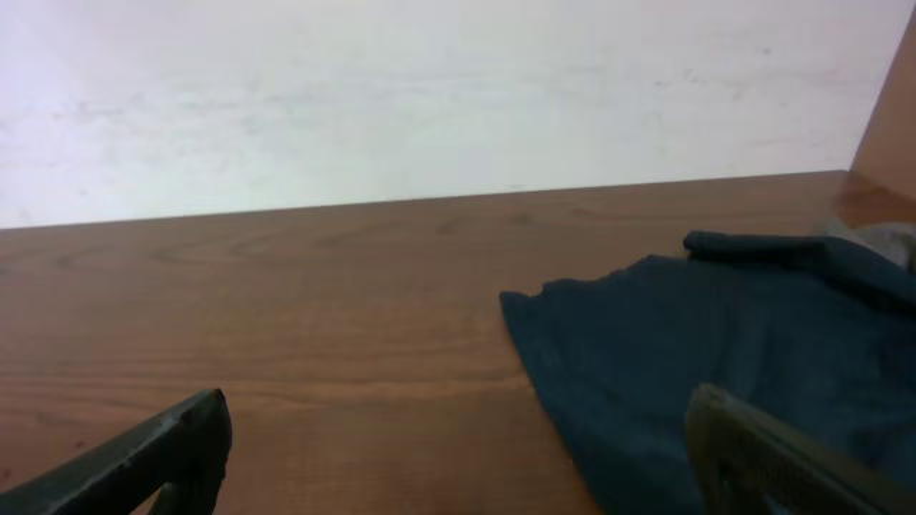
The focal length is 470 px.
- tool tip to the navy cloth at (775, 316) (centimetres): 32.5
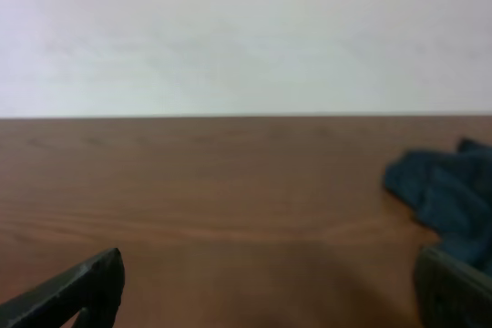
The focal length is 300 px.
- tool tip to the navy cloth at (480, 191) (centimetres): 34.6
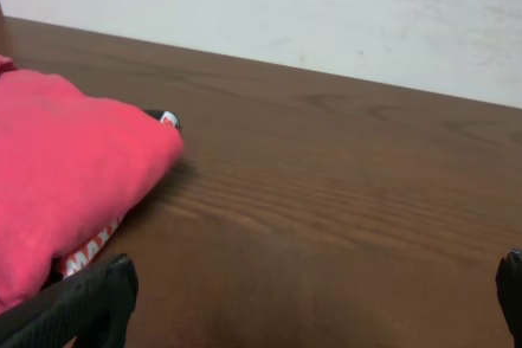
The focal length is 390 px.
- tool tip to the red cloth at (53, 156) (centimetres): 23.3
